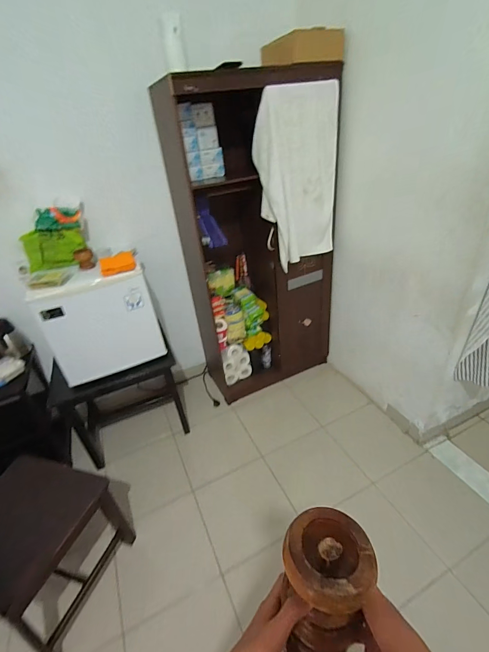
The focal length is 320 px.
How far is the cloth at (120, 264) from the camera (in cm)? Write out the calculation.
Endpoints: (99, 268), (135, 259)
Physical size ≈ 16.7 cm
Apparent size = sqrt((135 - 99)^2 + (268 - 259)^2) = 37 px
Depth = focal length * physical size / apparent size = 320 * 16.7 / 37 = 144.4 cm
